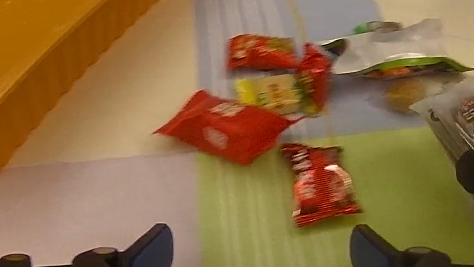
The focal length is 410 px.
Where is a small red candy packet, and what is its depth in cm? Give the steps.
Position in the image: (224, 128)
Edges: (214, 155), (233, 100)
Span in pixels = √((233 − 214)² + (155 − 100)²) = 58 px
Actual span ≈ 3.0 cm
Depth = focal length × actual span / span in pixels = 410 × 3.0 / 58 = 21.2 cm
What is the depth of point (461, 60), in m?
0.28
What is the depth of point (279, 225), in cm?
19.9
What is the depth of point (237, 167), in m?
0.22
